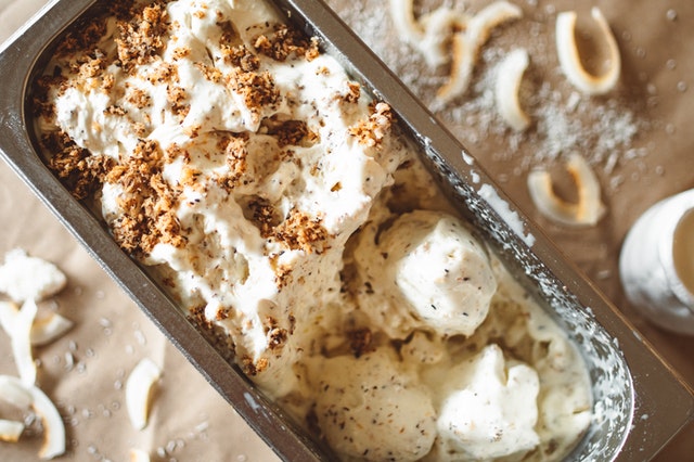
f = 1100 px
Find the depth of the scoop of ice cream at x=438, y=271.
=> In camera coordinates, the scoop of ice cream at x=438, y=271 has a depth of 390 millimeters.
Find the depth of the spot at pixel x=442, y=267.
=> In camera coordinates, the spot at pixel x=442, y=267 has a depth of 390 millimeters.
Find the depth of the spot at pixel x=69, y=115.
=> In camera coordinates, the spot at pixel x=69, y=115 has a depth of 381 millimeters.
Find the depth of the spot at pixel x=167, y=152.
=> In camera coordinates, the spot at pixel x=167, y=152 has a depth of 378 millimeters.
Find the depth of the spot at pixel x=36, y=146.
=> In camera coordinates, the spot at pixel x=36, y=146 has a depth of 385 millimeters.
I need the actual distance from the scoop of ice cream at x=438, y=271 to the spot at pixel x=167, y=152, not the on-screen one.
=> Straight-line distance, the scoop of ice cream at x=438, y=271 to the spot at pixel x=167, y=152: 103 millimeters.
